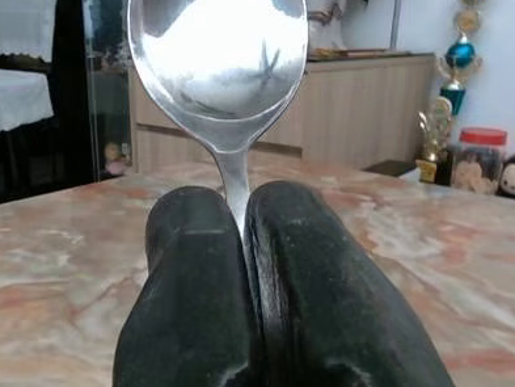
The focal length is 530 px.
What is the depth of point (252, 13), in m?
0.113
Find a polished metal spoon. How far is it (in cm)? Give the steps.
Pixel: (218, 13)
Endpoints: (140, 76), (302, 76)
Apparent size = 302 - 140 = 162 px
Physical size: about 3.5 cm
Distance from the camera = focal length * physical size / apparent size = 530 * 3.5 / 162 = 11.5 cm
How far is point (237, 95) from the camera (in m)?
0.113
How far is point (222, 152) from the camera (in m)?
0.115
